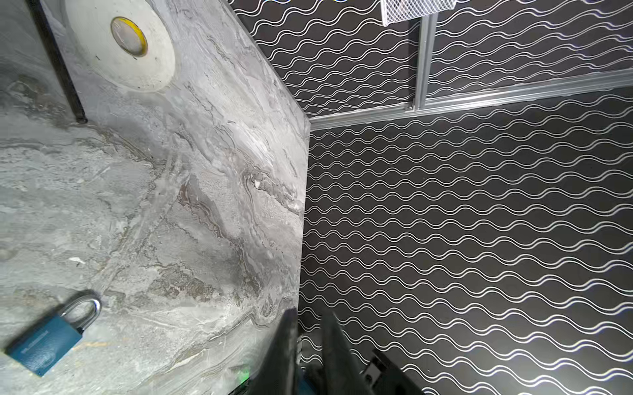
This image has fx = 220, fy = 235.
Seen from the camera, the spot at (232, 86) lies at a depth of 46 cm.
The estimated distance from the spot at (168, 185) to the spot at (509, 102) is 91 cm.
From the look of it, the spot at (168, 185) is 33 cm from the camera.
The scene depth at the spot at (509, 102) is 67 cm.
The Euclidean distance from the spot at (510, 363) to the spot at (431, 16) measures 74 cm.
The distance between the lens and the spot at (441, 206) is 66 cm.
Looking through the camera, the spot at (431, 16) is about 45 cm away.
